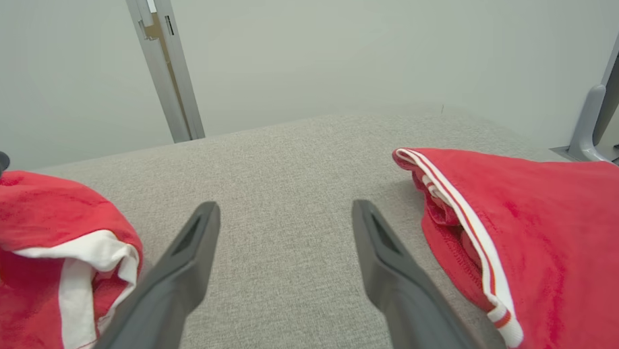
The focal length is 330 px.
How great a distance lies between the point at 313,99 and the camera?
2.525ft

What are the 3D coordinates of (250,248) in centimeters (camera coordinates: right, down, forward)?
(-4.5, 5.8, 25.4)

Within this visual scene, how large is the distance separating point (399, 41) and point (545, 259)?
641 millimetres

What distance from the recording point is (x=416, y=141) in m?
0.39

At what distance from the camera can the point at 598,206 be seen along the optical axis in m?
0.24

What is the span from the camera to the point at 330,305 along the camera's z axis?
212 mm

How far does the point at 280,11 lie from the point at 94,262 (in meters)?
0.62

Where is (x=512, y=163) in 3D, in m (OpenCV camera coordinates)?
(0.167, -0.009, 0.294)

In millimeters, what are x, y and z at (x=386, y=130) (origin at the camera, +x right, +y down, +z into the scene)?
(93, -53, 425)

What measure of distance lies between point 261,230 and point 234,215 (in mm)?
33

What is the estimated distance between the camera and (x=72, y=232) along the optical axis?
17.9 centimetres

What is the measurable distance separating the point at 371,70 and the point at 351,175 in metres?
0.50

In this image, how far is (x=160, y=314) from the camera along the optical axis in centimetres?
6.6

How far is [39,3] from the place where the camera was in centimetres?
55.1

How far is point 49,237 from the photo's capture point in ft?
0.56

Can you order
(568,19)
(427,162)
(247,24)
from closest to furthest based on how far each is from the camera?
(427,162)
(247,24)
(568,19)

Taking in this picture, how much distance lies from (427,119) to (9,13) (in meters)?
0.74

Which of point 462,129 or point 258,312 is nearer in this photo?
point 258,312

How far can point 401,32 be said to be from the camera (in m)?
0.74

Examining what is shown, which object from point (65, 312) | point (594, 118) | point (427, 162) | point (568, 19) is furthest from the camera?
point (594, 118)

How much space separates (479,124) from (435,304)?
41.7 cm

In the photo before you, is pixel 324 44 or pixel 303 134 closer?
pixel 303 134
